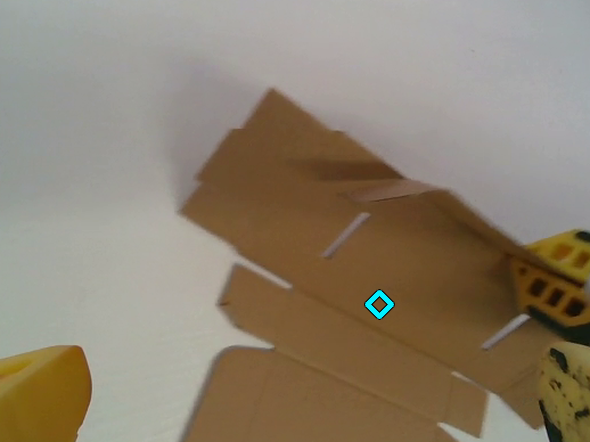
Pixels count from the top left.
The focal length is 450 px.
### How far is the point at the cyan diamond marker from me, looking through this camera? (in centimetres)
29.7

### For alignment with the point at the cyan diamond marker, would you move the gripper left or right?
right

